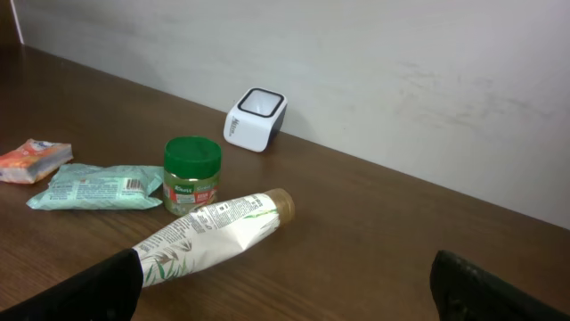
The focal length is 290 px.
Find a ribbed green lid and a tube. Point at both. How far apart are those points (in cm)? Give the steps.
Ribbed green lid: at (192, 152), depth ≈ 33.3 cm
Tube: at (223, 228), depth ≈ 30.3 cm
Difference in the image plane ≈ 9.0 cm
Depth difference = 33.3 - 30.3 = 3.0 cm
Straight-line distance = √(difference in the image plane² + depth difference²) = √(9.0² + 3.0²) = 9.5 cm
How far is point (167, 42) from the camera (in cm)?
69.0
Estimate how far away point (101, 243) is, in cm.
29.9
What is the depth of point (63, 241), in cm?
29.3
